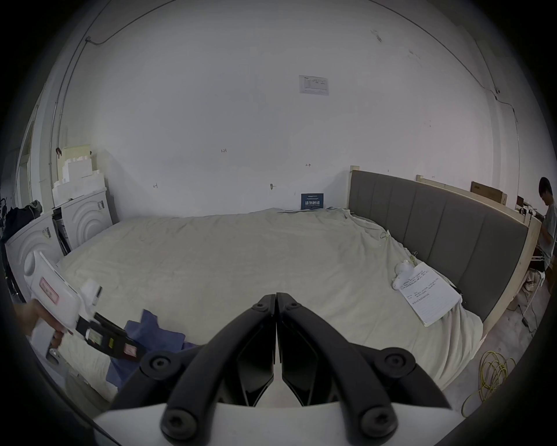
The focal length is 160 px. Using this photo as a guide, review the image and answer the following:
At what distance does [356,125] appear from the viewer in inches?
42.04

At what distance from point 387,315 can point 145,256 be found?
3.110 ft

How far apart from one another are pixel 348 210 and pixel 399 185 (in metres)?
0.436

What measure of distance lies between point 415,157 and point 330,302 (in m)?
1.667

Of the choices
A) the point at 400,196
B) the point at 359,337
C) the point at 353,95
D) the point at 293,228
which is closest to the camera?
the point at 359,337

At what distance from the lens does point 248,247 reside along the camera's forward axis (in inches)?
27.51

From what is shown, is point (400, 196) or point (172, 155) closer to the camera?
point (400, 196)

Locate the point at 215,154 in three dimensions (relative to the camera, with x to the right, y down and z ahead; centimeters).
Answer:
(-46.8, -51.0, 109.1)

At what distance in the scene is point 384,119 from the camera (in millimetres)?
1044

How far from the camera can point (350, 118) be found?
1.044 meters

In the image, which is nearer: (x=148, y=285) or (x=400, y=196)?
(x=148, y=285)

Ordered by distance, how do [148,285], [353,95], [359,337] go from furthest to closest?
[353,95] → [148,285] → [359,337]

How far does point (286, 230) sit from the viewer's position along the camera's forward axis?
85.2 centimetres

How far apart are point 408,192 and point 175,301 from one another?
0.945 metres

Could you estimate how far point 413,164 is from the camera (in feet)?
3.919

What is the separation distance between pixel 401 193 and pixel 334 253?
41.5 centimetres

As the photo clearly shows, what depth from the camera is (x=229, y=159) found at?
1.113 meters

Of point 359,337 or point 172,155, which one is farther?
point 172,155

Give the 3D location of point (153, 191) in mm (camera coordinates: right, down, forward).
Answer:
(-1081, -278, 1134)

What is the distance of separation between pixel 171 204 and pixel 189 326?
1.170 metres

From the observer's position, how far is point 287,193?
123.7 cm

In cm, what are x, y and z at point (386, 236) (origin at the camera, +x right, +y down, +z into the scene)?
(51.3, 6.0, 67.8)

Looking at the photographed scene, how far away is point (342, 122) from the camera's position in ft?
3.470
